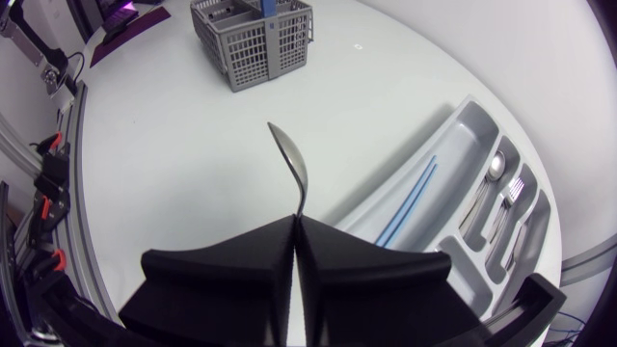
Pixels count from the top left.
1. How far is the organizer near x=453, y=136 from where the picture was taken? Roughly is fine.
The organizer near x=453, y=136 sits about 307 millimeters away.
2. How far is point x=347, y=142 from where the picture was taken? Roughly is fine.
Point x=347, y=142 sits about 294 millimeters away.
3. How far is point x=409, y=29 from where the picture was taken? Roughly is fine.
Point x=409, y=29 sits about 499 millimeters away.
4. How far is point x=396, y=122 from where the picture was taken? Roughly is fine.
Point x=396, y=122 sits about 315 millimeters away.
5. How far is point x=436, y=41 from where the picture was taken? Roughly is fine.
Point x=436, y=41 sits about 473 millimeters away.
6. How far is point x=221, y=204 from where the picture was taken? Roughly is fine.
Point x=221, y=204 sits about 247 millimeters away.
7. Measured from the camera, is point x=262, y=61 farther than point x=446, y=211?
Yes
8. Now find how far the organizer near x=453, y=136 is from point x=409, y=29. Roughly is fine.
That's roughly 401 millimeters.
